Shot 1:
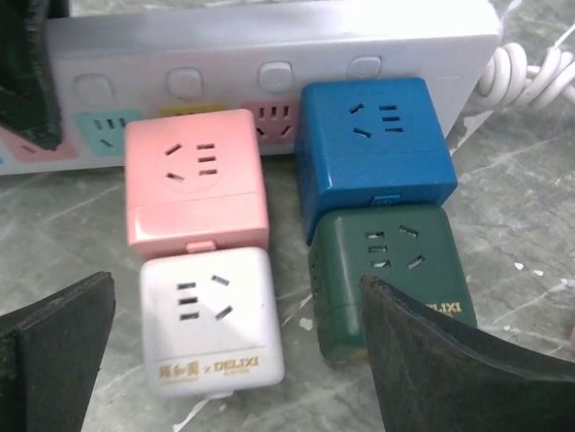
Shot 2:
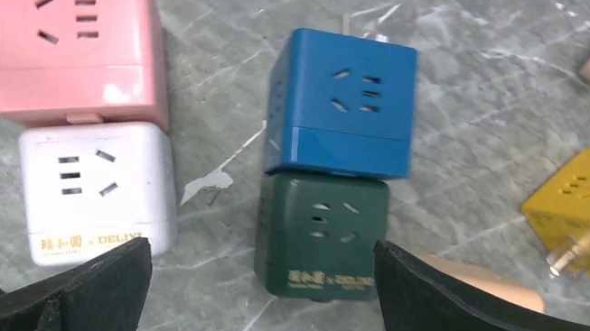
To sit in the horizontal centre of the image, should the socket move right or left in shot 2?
left

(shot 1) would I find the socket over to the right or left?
right

